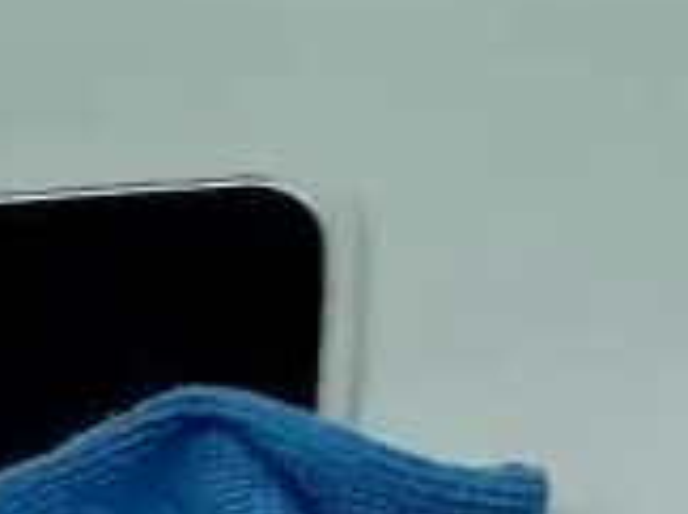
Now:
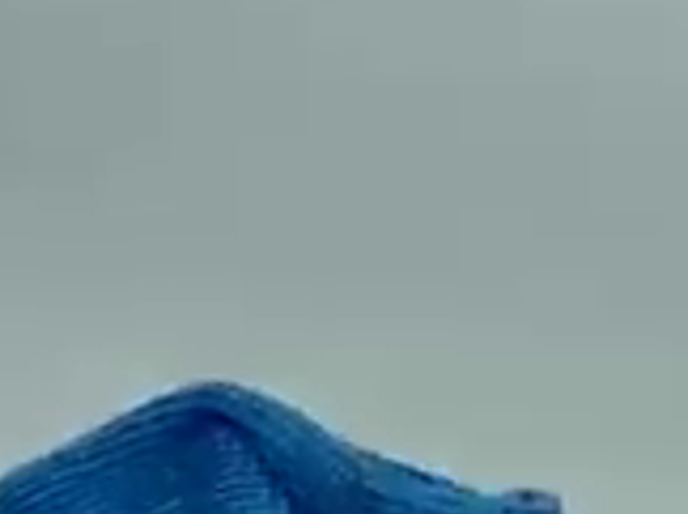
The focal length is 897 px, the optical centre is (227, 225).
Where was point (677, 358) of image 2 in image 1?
out of view
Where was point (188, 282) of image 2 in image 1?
out of view
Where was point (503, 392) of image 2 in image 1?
out of view
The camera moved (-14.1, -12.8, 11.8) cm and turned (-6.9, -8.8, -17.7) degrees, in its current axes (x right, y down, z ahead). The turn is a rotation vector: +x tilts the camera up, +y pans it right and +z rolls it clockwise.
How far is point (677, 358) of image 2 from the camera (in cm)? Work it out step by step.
Match in image 1: out of view, so can't triangulate
Depth by eye: about 13.9 cm
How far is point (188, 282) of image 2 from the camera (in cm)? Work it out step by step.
Match in image 1: out of view, so can't triangulate
Depth by eye: about 16.9 cm
